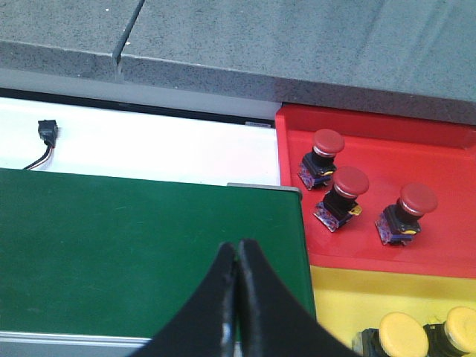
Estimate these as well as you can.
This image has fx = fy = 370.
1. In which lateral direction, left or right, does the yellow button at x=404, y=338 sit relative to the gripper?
right
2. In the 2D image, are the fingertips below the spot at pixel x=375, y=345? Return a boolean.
False
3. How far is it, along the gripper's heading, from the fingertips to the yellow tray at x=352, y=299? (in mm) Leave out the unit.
211
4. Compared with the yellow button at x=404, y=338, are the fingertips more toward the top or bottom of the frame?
Top
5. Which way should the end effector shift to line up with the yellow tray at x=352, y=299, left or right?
right
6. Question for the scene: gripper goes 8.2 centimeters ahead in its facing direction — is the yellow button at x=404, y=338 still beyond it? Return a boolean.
True
